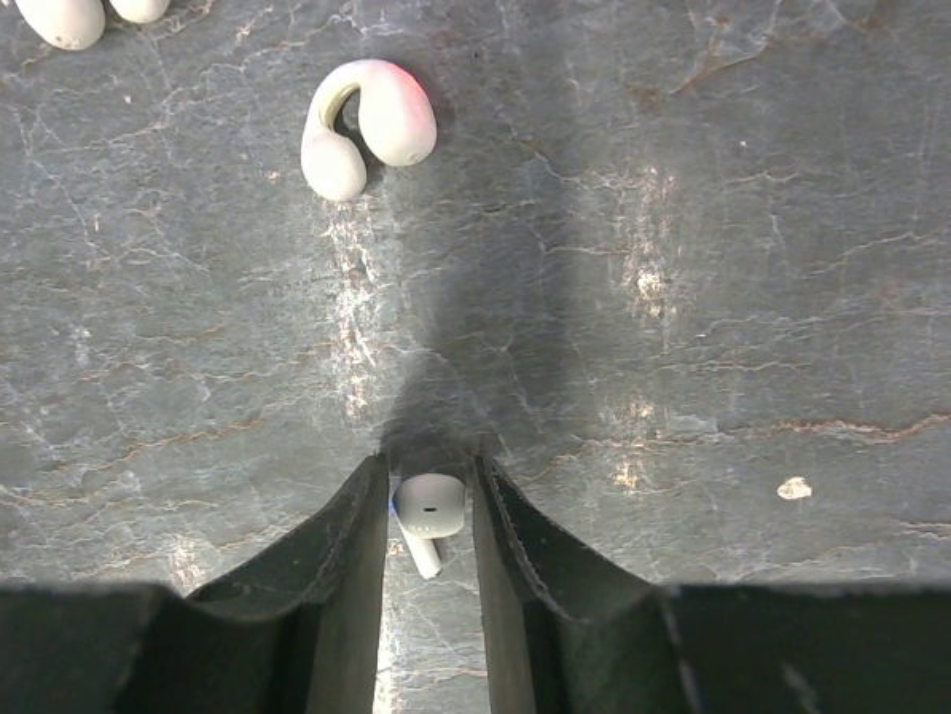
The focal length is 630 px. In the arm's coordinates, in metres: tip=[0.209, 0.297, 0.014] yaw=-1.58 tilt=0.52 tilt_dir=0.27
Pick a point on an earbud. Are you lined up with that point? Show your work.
Earbud: at (397, 115)
Going straight down, the gripper lands at: (433, 462)
Error right in the image ≈ -0.004 m
Error up in the image ≈ 0.078 m
Image right, in the arm's axes = (cos(yaw), sin(yaw)) = (cos(-1.58), sin(-1.58)) = (-0.009, -1.000)
Image up, in the arm's axes = (-sin(yaw), cos(yaw)) = (1.000, -0.009)
Move = error right · image right + error up · image up = -0.004 · (-0.009, -1.000) + 0.078 · (1.000, -0.009) = (0.078, 0.003) m
Target = tip + move = (0.209, 0.297) + (0.078, 0.003) = (0.287, 0.300) m
Length of the move = √(0.078² + 0.003²) = 0.078 m
Lined up (within 0.02 m)? 0.078 ≥ 0.02, so no
